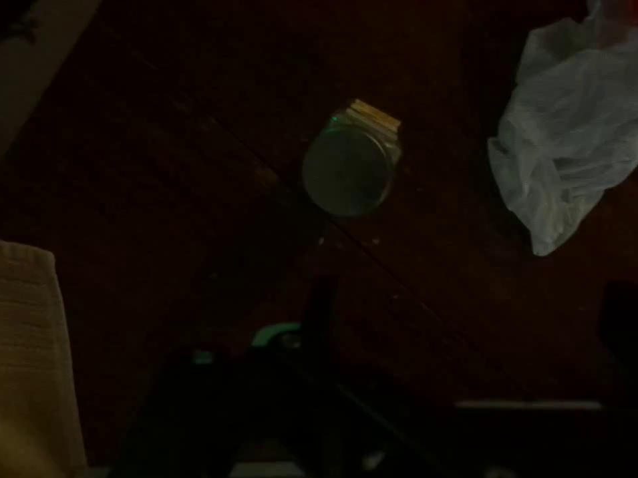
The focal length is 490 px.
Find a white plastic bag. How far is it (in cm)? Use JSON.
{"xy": [614, 77], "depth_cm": 29.4}
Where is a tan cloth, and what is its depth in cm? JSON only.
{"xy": [11, 411], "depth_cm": 41.3}
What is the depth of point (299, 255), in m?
0.36
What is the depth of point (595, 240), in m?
0.34
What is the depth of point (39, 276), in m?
0.38
